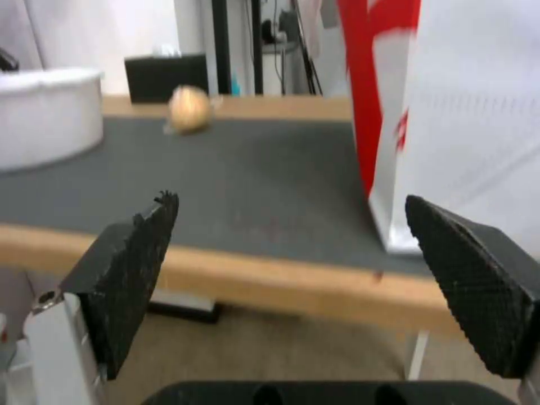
Prompt: Is distance camera to pixel column 465, row 111 smaller than 300 mm?
Response: yes

Prompt: camera to pixel column 208, row 209 distance pls
In mm, please.
Response: Relative to the camera, pixel column 208, row 209 sits at a depth of 324 mm.

Prompt: For this image, is the camera closer to pixel column 339, row 156 or not, when compared with pixel column 232, row 84?
Response: yes

Prompt: From the camera, how far is pixel column 100, row 36, in mm?
Response: The scene depth at pixel column 100, row 36 is 908 mm.

Prompt: Checking: how far is pixel column 44, row 128 from pixel column 232, row 84, in mm?
Response: The estimated distance from pixel column 232, row 84 to pixel column 44, row 128 is 821 mm.

